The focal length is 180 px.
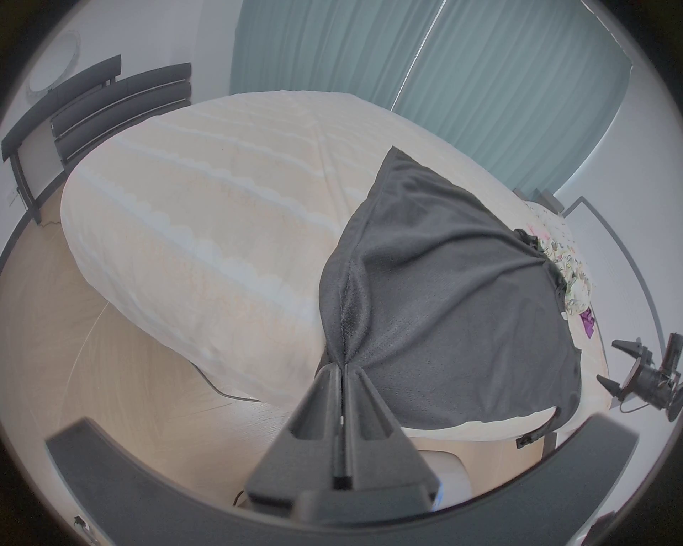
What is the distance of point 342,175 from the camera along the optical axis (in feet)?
0.69

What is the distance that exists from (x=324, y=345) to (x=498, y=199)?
781mm

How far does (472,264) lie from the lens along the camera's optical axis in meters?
0.19

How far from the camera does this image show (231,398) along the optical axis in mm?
316

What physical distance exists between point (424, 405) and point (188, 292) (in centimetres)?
16.9

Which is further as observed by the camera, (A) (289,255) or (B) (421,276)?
(B) (421,276)

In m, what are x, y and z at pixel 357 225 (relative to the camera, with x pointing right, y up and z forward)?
(0.015, 0.041, 0.158)

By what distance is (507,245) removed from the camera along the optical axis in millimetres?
275

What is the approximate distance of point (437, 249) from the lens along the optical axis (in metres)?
0.18

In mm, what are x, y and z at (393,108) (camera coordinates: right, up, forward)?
(430, 1309, 1141)

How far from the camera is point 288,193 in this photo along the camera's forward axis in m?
0.16

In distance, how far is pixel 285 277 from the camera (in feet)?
0.39

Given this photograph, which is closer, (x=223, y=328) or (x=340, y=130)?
(x=223, y=328)

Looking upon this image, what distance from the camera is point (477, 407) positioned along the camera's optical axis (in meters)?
0.10

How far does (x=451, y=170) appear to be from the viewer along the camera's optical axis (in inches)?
16.98

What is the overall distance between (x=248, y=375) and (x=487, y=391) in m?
0.18

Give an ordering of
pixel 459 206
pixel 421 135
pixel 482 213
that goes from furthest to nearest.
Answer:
pixel 421 135 → pixel 482 213 → pixel 459 206

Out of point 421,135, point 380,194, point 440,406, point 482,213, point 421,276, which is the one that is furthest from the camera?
point 421,135

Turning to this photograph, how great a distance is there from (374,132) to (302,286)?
0.46 meters

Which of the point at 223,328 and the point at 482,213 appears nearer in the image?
the point at 223,328

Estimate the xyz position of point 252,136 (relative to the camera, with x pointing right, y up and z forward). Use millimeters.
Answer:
(-122, 190, 207)

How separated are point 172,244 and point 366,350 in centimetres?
15.0

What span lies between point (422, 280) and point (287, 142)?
25.0 centimetres
